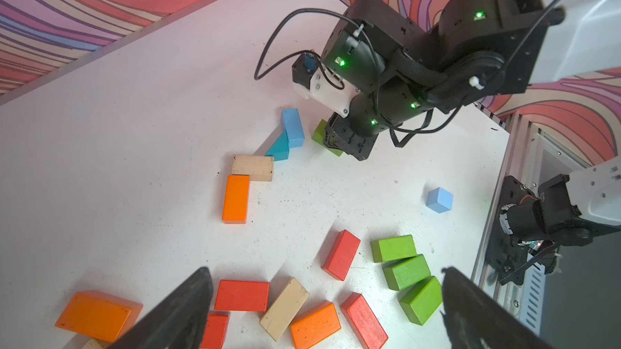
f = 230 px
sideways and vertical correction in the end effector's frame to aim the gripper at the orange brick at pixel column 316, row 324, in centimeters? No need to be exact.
left: 1 cm / down: 22 cm
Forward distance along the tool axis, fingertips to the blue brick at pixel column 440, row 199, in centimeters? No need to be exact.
26 cm
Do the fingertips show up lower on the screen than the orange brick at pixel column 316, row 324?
no
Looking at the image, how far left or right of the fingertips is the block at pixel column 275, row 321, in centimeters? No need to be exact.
left: 6 cm
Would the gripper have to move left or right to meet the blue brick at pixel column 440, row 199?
right
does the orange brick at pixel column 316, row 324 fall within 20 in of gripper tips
yes
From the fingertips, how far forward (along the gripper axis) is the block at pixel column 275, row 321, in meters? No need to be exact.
0.10 m
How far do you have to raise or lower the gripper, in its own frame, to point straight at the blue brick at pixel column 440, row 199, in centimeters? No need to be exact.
down: 17 cm
